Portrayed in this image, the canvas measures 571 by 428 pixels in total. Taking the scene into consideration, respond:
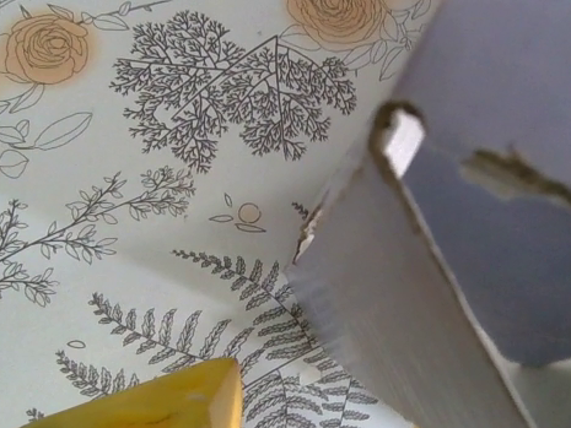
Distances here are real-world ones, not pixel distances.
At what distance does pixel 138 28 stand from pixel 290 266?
101 millimetres

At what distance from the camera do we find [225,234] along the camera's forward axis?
0.540 feet

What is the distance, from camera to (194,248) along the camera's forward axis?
16.3 centimetres

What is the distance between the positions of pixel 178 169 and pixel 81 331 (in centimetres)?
6.0

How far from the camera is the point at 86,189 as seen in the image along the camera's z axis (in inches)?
6.40

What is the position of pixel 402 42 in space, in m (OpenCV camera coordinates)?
(0.046, -0.067, 0.183)

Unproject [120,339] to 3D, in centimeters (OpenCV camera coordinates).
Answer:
(-5.2, 4.0, 15.6)

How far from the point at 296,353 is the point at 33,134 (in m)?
0.114

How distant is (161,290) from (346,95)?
96mm

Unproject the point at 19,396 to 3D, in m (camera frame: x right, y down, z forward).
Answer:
(-0.081, 0.055, 0.151)

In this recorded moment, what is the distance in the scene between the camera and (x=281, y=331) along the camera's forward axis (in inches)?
6.34

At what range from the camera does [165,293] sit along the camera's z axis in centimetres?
16.0

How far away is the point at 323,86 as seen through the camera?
177 mm

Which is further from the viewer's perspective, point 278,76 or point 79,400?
point 278,76

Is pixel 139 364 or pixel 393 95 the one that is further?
pixel 393 95

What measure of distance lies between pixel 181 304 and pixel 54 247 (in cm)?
4.5

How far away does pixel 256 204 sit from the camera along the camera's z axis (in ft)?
0.549

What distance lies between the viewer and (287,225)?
16.7 centimetres

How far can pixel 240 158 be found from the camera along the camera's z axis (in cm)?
16.9

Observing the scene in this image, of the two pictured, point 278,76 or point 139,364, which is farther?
point 278,76

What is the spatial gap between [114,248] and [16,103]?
0.060m
